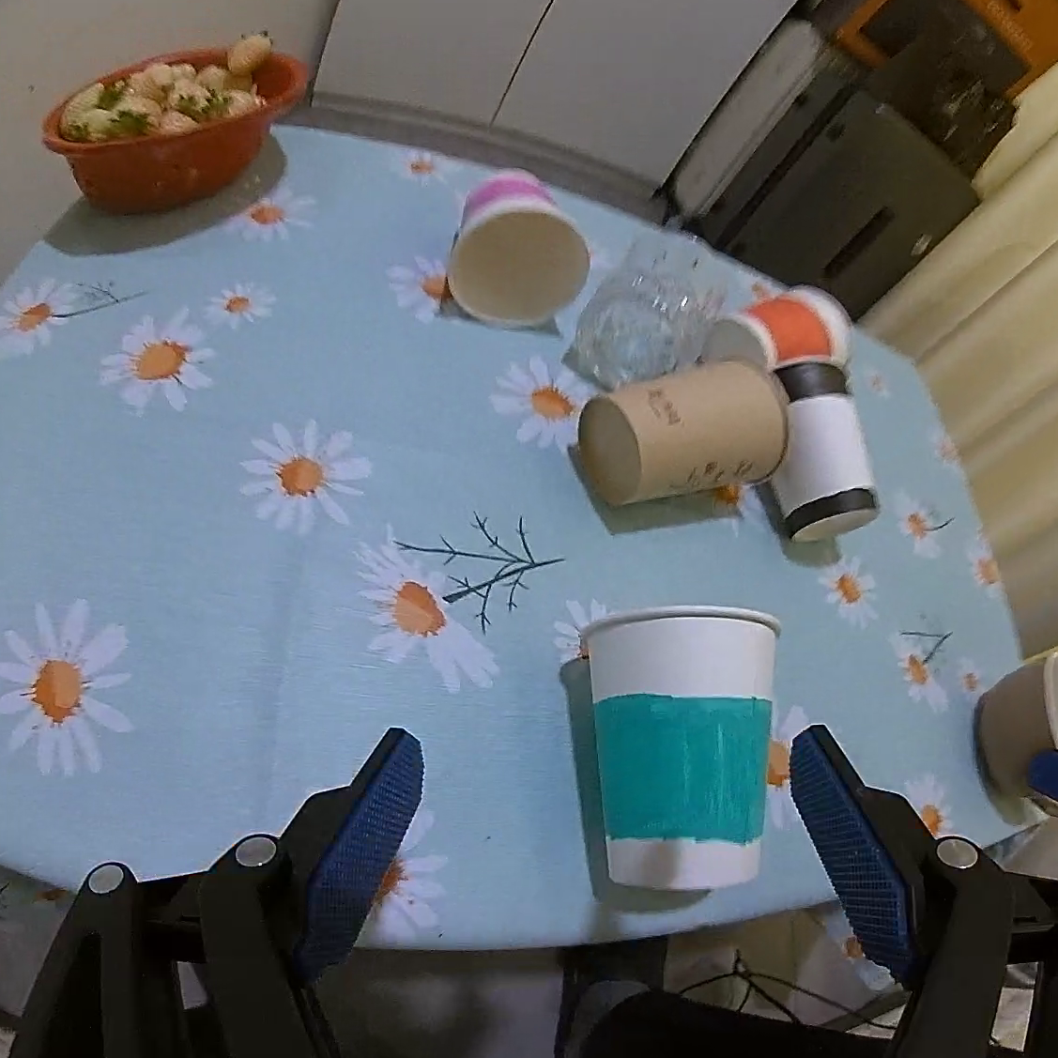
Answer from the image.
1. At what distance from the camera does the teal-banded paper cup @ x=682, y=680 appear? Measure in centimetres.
18 centimetres
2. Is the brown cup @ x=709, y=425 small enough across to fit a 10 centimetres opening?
yes
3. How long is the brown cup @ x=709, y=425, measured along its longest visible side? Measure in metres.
0.10 metres
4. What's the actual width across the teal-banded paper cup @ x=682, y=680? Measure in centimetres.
6 centimetres
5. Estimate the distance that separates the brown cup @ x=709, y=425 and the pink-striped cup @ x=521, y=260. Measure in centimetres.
13 centimetres
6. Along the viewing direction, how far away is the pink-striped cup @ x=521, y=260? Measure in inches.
10 inches
